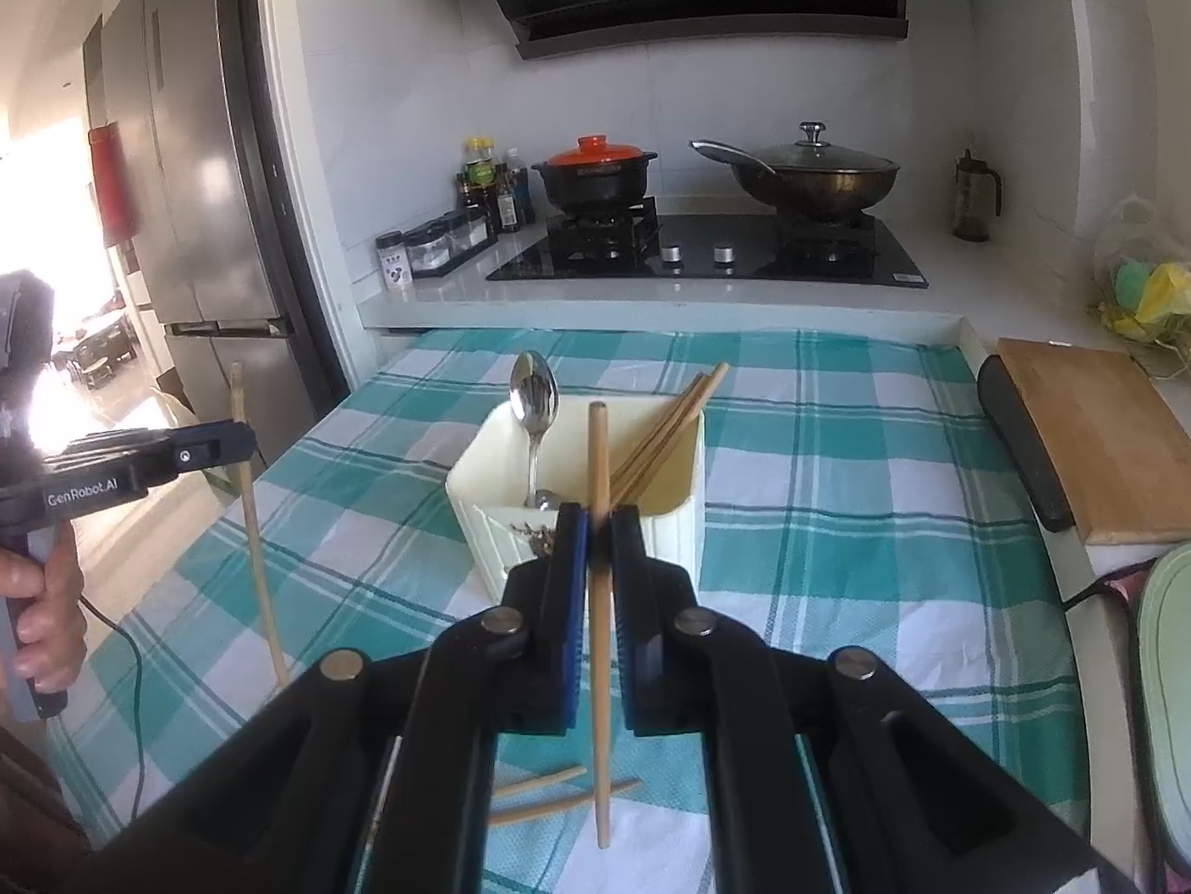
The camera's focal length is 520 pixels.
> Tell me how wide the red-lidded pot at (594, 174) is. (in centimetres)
20.5 centimetres
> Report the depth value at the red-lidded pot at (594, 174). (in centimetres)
90.6 centimetres
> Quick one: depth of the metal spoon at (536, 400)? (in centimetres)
39.6 centimetres
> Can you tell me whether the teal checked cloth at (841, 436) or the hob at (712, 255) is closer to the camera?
the teal checked cloth
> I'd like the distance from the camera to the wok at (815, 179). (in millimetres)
727 millimetres
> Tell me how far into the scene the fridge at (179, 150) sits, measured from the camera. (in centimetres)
83.1 centimetres
